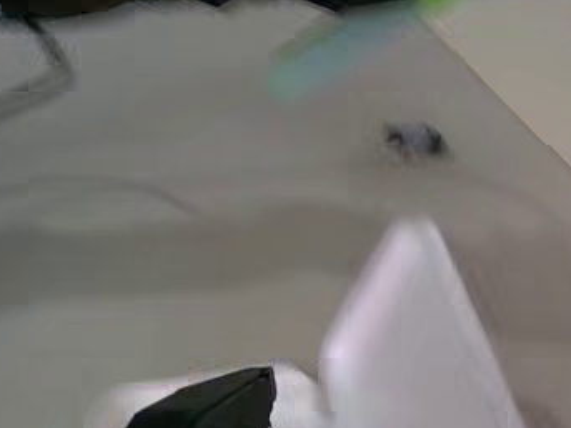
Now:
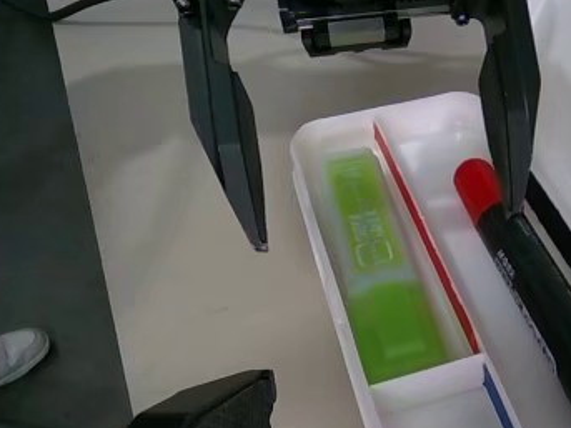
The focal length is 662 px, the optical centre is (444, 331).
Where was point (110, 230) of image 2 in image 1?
out of view
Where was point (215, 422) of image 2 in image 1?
on the gripper
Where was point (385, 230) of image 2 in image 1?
out of view
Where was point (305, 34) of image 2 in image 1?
moved
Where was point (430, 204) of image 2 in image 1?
out of view
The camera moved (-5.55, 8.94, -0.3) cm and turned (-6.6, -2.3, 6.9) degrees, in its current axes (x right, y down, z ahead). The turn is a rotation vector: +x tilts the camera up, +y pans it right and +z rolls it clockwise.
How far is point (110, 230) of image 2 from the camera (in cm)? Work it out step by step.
In image 1: out of view, so can't triangulate
Estimated depth ≈ 26.9 cm
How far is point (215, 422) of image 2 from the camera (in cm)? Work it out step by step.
In image 1: it moves with the camera, so can't triangulate
Estimated depth ≈ 7.9 cm
